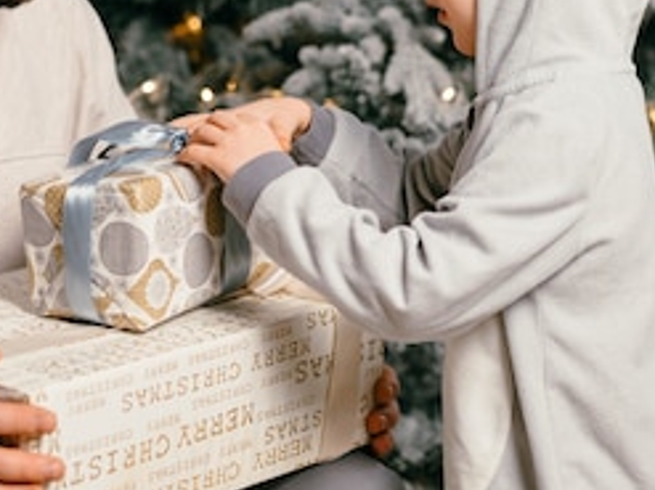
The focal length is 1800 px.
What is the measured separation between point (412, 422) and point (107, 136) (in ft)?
2.64

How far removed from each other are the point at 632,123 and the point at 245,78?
934mm

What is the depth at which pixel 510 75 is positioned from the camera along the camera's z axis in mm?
1354

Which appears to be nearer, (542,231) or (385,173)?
(542,231)

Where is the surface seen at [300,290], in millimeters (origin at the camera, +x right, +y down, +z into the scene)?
(-22, 37, 1464)

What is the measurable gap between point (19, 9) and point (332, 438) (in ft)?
1.69

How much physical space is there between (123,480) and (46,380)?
0.11m

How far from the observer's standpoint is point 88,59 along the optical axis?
171 centimetres

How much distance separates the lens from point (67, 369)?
3.98 feet

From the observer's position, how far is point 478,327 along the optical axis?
1.38m

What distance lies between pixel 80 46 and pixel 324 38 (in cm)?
52

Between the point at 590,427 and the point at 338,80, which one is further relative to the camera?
the point at 338,80

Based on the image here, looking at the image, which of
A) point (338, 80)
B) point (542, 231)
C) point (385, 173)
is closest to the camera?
point (542, 231)

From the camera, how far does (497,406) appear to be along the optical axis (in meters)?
1.37

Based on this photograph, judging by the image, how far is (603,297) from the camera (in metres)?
1.36

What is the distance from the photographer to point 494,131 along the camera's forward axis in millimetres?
1339

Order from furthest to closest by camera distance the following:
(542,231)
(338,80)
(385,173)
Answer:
(338,80) → (385,173) → (542,231)

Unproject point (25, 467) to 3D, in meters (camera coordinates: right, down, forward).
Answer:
(-0.20, 0.15, 1.18)

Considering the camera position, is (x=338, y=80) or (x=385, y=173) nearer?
(x=385, y=173)

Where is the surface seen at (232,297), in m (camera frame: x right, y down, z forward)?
(-0.08, 0.04, 1.42)

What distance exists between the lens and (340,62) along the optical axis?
6.73ft

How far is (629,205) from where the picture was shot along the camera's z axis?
1.35m

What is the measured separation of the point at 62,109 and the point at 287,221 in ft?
1.41
